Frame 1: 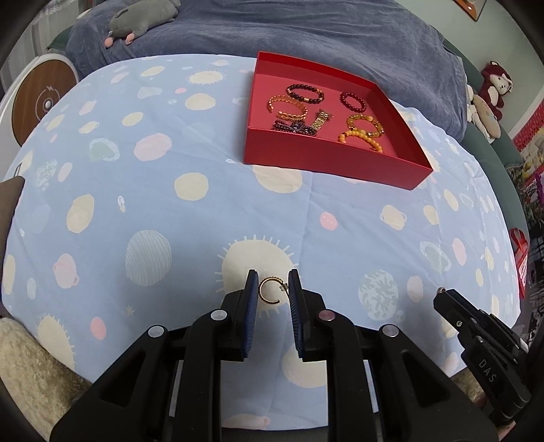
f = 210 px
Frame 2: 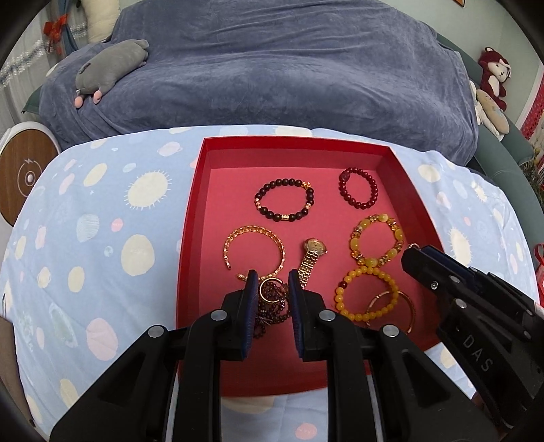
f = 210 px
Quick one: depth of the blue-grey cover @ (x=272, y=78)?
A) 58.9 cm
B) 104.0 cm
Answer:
A) 58.9 cm
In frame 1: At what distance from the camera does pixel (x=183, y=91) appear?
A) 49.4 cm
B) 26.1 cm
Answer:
B) 26.1 cm
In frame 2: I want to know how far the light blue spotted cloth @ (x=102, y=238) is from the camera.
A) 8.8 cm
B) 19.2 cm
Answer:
B) 19.2 cm
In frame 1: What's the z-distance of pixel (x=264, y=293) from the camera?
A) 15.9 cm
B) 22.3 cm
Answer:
A) 15.9 cm
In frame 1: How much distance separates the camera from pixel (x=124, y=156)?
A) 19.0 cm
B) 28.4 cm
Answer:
A) 19.0 cm
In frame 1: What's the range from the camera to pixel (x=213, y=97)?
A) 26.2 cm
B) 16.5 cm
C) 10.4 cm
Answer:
A) 26.2 cm
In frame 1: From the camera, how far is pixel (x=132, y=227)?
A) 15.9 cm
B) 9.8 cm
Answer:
A) 15.9 cm
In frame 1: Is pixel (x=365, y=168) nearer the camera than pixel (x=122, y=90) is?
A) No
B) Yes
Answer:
B) Yes
